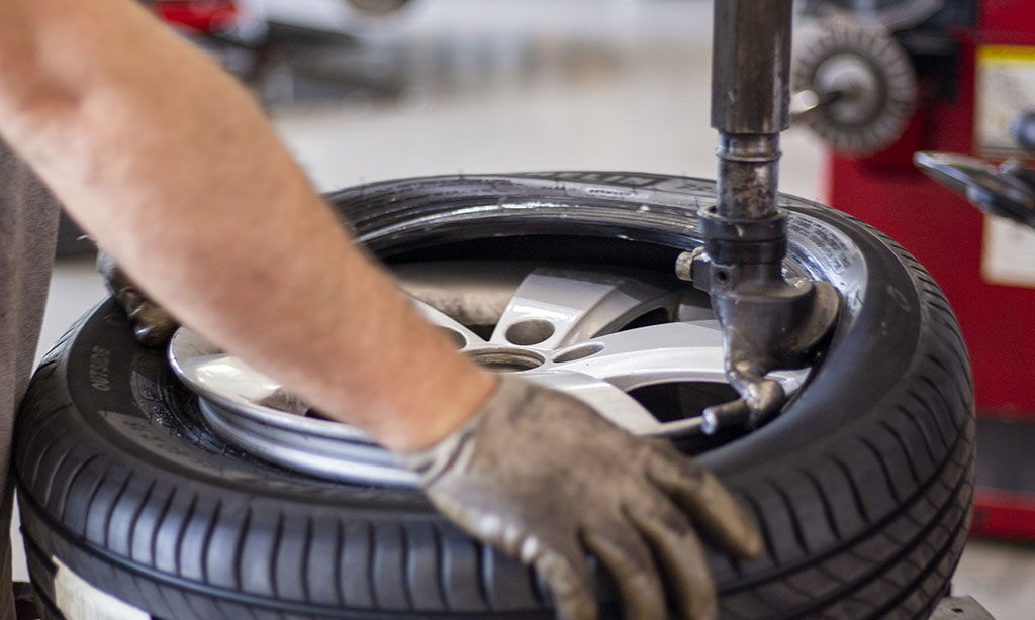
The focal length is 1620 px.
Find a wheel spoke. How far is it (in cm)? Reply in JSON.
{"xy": [658, 356], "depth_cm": 112.4}
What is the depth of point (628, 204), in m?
1.243
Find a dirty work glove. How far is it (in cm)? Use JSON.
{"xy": [135, 305], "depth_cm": 119.7}
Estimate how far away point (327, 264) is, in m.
0.837
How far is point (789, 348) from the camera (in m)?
1.052
